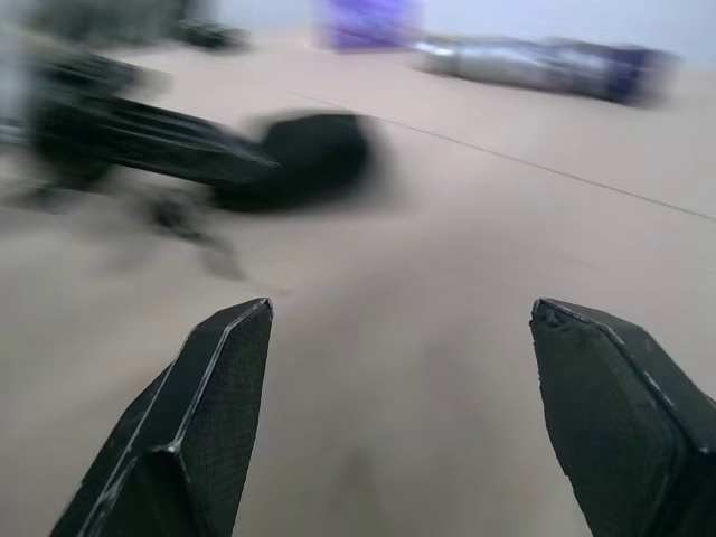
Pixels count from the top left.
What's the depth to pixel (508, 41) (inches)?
17.2 inches

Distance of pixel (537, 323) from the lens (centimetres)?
9.8 centimetres

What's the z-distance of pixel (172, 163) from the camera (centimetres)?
22.6 centimetres

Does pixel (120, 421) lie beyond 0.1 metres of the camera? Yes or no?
No

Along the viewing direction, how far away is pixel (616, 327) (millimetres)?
74 millimetres

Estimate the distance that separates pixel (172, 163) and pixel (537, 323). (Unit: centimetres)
19.6 centimetres

